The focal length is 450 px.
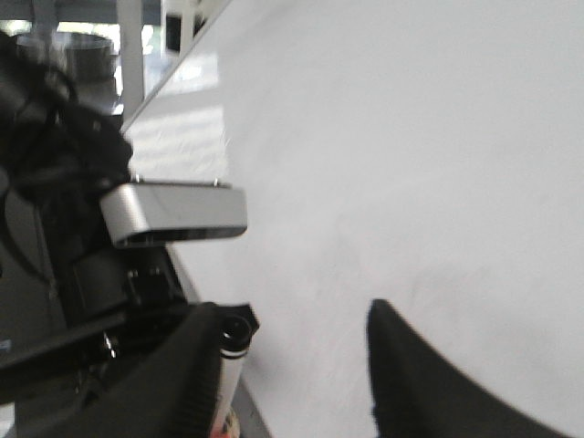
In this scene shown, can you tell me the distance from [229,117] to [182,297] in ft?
1.262

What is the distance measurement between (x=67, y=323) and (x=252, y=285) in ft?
0.691

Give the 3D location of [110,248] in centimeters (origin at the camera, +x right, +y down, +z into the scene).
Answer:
(-10.0, 2.1, 24.3)

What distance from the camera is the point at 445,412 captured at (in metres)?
0.082

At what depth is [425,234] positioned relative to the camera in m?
0.342

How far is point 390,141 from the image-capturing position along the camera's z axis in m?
0.406

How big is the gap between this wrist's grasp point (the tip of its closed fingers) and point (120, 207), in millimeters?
133

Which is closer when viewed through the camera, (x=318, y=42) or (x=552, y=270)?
(x=552, y=270)

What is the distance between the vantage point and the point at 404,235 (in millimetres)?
352

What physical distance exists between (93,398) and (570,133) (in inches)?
13.15

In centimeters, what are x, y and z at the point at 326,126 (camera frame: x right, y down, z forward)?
(3.2, -8.7, 46.9)

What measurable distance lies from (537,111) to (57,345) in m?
0.343

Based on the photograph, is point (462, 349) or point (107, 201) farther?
point (107, 201)

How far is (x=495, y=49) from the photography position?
0.379 metres

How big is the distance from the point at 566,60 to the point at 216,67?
0.491m

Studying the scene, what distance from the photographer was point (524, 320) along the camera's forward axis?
0.276m

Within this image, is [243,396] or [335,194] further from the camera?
[335,194]

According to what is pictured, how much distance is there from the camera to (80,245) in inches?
9.64

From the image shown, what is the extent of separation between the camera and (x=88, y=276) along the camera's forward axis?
0.236 metres

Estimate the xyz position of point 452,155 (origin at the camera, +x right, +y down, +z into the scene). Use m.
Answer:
(0.125, -0.043, 0.359)

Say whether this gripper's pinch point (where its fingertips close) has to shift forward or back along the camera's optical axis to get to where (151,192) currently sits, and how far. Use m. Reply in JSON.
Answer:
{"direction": "forward", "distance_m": 0.098}

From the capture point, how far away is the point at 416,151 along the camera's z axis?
1.256 feet

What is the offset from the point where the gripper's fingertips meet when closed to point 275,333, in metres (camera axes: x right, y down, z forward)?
(-0.018, 0.074, 0.266)

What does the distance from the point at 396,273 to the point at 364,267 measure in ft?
0.095

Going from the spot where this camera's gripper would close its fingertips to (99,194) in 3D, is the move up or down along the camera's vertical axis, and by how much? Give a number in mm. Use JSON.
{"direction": "up", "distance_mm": 40}

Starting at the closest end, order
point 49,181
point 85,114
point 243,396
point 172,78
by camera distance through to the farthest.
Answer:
1. point 49,181
2. point 85,114
3. point 243,396
4. point 172,78

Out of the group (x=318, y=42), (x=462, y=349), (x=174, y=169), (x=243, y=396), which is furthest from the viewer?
(x=174, y=169)
